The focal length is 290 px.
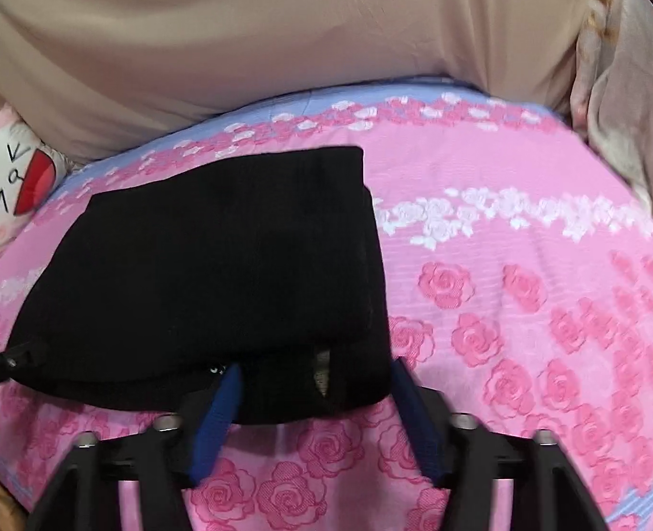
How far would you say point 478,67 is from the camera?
39.8 centimetres

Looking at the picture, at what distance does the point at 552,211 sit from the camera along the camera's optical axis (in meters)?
0.218

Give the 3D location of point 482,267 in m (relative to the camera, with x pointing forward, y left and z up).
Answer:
(0.184, -0.107, 0.000)

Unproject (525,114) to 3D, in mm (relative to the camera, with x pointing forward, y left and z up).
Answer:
(388, -352, 275)

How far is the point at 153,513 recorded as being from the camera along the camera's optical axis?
0.037m

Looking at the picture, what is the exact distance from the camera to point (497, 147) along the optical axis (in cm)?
31.0

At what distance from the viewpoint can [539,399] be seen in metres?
0.117

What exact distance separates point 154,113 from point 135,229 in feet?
1.555

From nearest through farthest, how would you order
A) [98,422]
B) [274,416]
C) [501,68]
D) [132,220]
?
[274,416] < [98,422] < [132,220] < [501,68]

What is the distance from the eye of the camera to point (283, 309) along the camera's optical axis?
12.0 centimetres

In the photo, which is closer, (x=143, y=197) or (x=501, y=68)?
(x=143, y=197)

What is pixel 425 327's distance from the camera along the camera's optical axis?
0.161 meters

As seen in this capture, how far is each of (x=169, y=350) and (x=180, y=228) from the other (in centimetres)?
8.5

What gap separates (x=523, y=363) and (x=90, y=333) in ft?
0.814

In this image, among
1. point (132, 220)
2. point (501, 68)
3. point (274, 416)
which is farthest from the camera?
point (501, 68)

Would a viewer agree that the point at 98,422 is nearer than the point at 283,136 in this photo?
Yes

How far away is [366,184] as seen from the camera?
10.63 inches

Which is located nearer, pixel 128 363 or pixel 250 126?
pixel 128 363

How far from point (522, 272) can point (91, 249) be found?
32.2 cm

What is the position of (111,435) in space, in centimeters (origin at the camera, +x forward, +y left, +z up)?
(12.6, 13.5, -10.3)

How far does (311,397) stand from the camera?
4.22 inches

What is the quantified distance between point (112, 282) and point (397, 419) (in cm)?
18.2

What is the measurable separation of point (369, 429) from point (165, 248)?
152 mm
